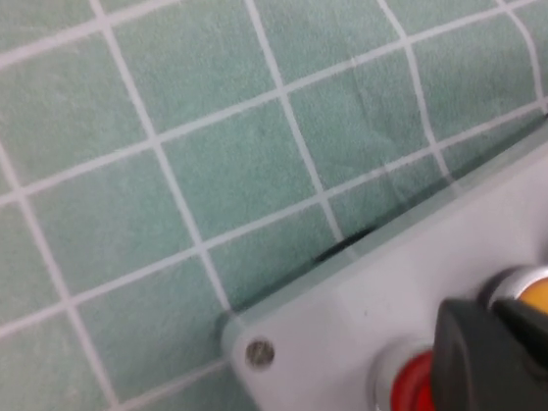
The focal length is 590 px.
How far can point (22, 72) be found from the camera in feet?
0.644

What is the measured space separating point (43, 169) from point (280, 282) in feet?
0.291

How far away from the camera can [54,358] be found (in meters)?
0.193

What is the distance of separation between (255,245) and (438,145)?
0.076m

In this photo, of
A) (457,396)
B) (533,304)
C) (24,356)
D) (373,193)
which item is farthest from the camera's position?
(373,193)

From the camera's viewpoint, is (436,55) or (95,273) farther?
(436,55)

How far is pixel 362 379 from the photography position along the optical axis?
0.470 feet

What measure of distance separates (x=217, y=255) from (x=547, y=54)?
0.144 m

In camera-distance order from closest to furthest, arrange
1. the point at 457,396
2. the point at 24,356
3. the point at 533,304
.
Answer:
the point at 457,396
the point at 533,304
the point at 24,356

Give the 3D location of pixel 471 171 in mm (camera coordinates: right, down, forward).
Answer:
(72, -12, 222)

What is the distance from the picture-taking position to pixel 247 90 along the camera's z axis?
0.208 metres

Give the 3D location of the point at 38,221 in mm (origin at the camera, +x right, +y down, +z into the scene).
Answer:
(-78, 5, 195)

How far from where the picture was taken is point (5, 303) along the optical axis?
0.192 m

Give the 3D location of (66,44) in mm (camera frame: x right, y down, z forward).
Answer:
(-69, -54, 199)

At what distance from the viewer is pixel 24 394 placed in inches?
7.53

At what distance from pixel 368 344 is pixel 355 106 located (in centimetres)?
9.9

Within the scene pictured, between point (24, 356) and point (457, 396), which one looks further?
point (24, 356)

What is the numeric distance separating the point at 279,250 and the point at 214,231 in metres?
0.024

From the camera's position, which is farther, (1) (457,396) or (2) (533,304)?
(2) (533,304)

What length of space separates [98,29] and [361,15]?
9.1 cm

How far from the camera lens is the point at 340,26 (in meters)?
0.214

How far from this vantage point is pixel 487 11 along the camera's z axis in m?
0.225

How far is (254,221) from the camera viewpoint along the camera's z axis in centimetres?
20.7
